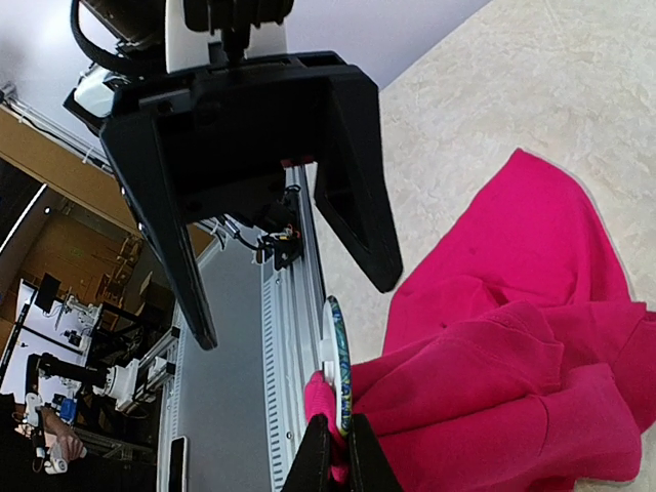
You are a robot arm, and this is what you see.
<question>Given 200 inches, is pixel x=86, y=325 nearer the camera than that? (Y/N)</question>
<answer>Y.</answer>
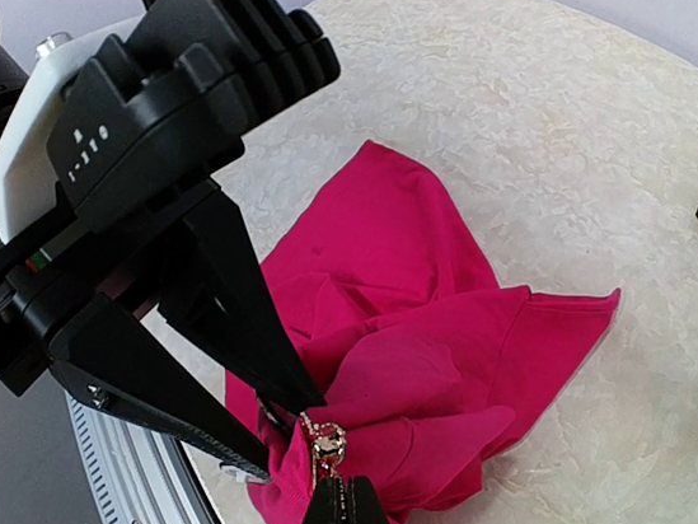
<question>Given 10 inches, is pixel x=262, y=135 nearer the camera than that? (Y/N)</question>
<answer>N.</answer>
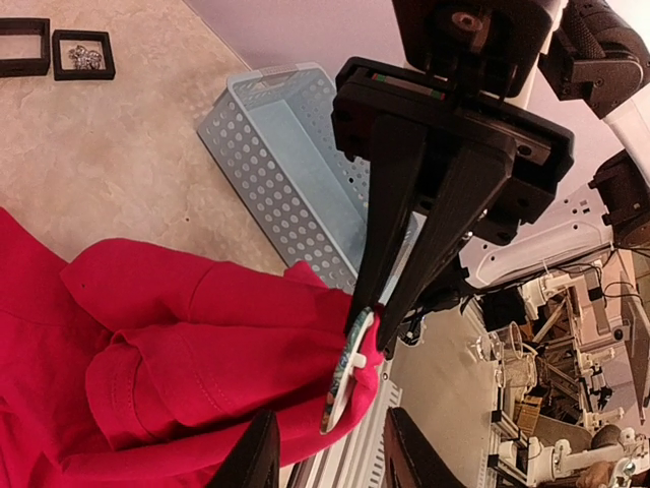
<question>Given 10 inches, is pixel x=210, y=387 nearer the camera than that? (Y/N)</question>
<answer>Y.</answer>
